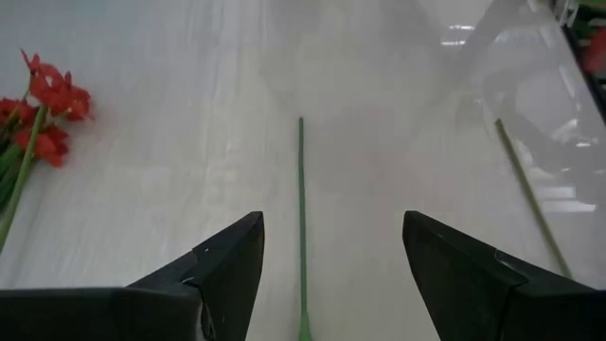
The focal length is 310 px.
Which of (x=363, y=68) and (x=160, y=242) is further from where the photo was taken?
(x=363, y=68)

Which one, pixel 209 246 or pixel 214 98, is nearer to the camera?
pixel 209 246

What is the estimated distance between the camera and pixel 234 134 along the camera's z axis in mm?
301

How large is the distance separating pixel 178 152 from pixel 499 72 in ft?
1.228

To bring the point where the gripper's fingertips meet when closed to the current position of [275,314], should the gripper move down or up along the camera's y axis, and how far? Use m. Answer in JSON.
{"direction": "down", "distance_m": 0.092}

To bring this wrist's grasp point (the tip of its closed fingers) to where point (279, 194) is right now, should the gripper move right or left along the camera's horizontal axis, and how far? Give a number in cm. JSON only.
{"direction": "left", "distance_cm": 3.4}

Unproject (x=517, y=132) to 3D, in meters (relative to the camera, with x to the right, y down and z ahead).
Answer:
(0.230, -0.045, 0.331)

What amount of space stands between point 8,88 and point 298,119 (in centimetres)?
28.8

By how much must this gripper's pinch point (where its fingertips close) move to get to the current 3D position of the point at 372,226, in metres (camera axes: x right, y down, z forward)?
(0.050, 0.029, 0.166)

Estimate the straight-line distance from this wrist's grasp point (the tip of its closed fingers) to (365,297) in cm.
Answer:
16.8

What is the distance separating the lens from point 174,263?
6.8 cm

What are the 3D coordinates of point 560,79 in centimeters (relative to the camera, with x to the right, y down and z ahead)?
(30.8, -11.5, 36.8)

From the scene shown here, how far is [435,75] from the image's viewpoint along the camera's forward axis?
354 mm

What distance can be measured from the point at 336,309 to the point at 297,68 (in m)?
0.247

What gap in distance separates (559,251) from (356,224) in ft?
0.620

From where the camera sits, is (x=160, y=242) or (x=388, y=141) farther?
(x=388, y=141)

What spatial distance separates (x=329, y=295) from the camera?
25.0cm

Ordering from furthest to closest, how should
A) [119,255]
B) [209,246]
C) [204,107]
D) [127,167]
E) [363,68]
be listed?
1. [363,68]
2. [204,107]
3. [127,167]
4. [119,255]
5. [209,246]

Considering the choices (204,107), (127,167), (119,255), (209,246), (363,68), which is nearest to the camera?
(209,246)

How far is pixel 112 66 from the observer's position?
0.322m

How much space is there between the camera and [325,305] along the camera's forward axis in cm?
24.6

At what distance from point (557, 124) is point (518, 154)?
7.1 cm

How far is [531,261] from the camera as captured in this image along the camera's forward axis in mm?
274

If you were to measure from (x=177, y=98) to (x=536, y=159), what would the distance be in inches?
14.90

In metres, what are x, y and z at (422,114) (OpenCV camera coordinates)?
(0.126, -0.064, 0.330)

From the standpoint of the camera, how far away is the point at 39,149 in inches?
10.33

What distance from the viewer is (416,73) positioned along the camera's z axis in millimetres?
353
